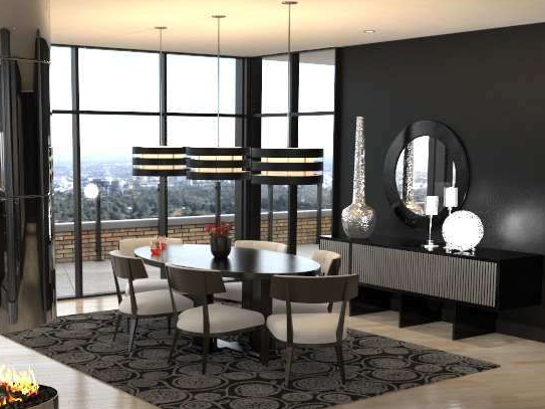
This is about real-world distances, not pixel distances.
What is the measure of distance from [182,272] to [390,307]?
3339 millimetres

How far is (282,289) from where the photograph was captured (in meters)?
6.18

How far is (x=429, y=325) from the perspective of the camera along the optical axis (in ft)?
27.9

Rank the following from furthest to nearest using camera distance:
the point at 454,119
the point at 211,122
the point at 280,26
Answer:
the point at 211,122
the point at 454,119
the point at 280,26

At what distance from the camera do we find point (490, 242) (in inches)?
324

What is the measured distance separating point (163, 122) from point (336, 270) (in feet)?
12.4

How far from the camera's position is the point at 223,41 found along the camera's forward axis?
9190mm

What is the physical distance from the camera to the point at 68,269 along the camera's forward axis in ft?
31.5

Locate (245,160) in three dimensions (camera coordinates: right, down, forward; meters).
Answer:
(-0.22, -0.36, 7.25)

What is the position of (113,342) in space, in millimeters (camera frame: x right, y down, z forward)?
(-1359, 1178, 7475)

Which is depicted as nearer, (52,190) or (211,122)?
(52,190)

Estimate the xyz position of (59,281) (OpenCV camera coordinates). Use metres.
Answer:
(-2.33, 0.84, 9.54)

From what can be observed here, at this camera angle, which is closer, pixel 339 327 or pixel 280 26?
pixel 339 327

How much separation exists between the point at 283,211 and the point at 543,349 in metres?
3.84

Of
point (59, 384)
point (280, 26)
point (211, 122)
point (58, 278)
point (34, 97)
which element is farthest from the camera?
point (211, 122)

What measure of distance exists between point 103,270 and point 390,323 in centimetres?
333

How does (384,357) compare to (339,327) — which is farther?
(384,357)

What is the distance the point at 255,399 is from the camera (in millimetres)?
5872

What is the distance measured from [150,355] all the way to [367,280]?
253 cm

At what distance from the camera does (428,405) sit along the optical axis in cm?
587

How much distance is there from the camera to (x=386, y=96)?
919 centimetres

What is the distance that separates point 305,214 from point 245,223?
3.27 feet

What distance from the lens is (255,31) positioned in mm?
8355
